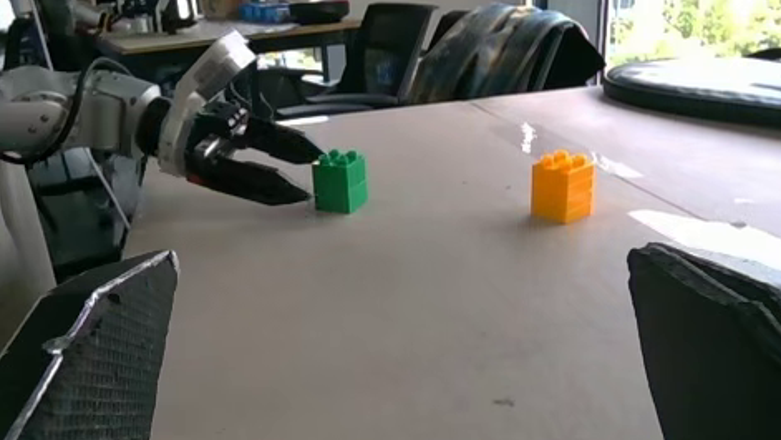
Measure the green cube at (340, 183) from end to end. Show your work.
True size: about 4.5 cm
Opposite edges: (340, 151), (340, 213)
Size in pixels = 213 - 151 = 62 px
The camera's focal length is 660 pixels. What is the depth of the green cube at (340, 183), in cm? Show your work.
Distance = focal length * true size / size in pixels = 660 * 4.5 / 62 = 47.9 cm
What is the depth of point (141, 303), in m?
0.087
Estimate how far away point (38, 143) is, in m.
0.473
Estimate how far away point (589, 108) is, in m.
0.760
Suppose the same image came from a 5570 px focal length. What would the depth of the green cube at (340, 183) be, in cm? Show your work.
Distance = focal length * true size / size in pixels = 5570 * 4.5 / 62 = 404.3 cm
